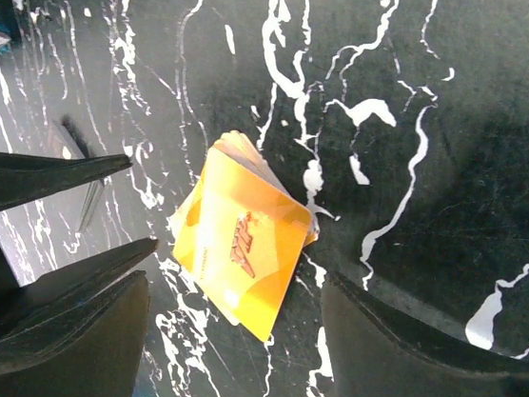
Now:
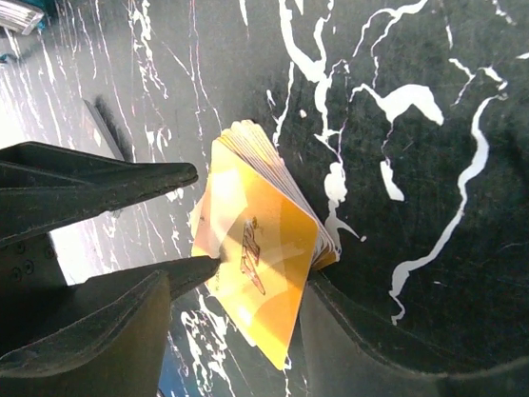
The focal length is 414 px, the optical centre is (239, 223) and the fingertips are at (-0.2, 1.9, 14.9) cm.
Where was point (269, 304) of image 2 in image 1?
[258, 285]
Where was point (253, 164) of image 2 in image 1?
[247, 167]
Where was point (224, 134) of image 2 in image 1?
[218, 143]
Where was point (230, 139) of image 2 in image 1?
[225, 147]
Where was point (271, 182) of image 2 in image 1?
[265, 180]
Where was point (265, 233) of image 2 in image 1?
[259, 224]
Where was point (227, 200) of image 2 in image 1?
[220, 201]
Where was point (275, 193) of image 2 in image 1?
[270, 190]
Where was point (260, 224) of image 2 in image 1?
[254, 217]
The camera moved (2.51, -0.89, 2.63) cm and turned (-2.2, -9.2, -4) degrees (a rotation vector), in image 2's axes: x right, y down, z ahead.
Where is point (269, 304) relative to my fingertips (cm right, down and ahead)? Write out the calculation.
In image 1: (258, 285)
Lens distortion: small
With the camera's turn undone = (258, 285) rotated by (2.2, 9.2, 4) degrees = (321, 273)
Parallax in x = 321 − 269 = 52 px
Pixels from centre = 321 − 239 = 82 px
Depth = (focal length × move right − pixels from centre × move ahead) ÷ parallax = (414 × 2.51 − 82 × 2.63) ÷ 52 = (1039.14 − 215.66) ÷ 52 = 823.48 ÷ 52 = 15.8 cm
Right of the camera = (x − centre x) × depth ÷ focal length = (269 − 239) × 15.8 ÷ 414 = 1.1 cm
Down from the camera = (y − centre y) × depth ÷ focal length = (304 − 223) × 15.8 ÷ 414 = 3.1 cm
From the fingertips = (right, down, depth) − fingertips = (1.1, 3.1, 15.8) − (-0.2, 1.9, 14.9) = (1.3, 1.2, 0.9) cm
Is that point where the fingertips would close? maybe
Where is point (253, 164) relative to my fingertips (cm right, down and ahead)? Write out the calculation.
In image 1: (247, 167)
Lens distortion: small
With the camera's turn undone = (247, 167) rotated by (2.2, 9.2, 4) degrees = (319, 153)
Parallax in x = 319 − 253 = 66 px
Pixels from centre = 319 − 239 = 80 px
Depth = (focal length × move right − pixels from centre × move ahead) ÷ parallax = (414 × 2.51 − 80 × 2.63) ÷ 66 = (1039.14 − 210.4) ÷ 66 = 828.74 ÷ 66 = 12.6 cm
Right of the camera = (x − centre x) × depth ÷ focal length = (253 − 239) × 12.6 ÷ 414 = 0.4 cm
Down from the camera = (y − centre y) × depth ÷ focal length = (164 − 223) × 12.6 ÷ 414 = -1.8 cm
From the fingertips = (right, down, depth) − fingertips = (0.4, -1.8, 12.6) − (-0.2, 1.9, 14.9) = (0.6, -3.7, -2.3) cm
Is that point where the fingertips would close? no
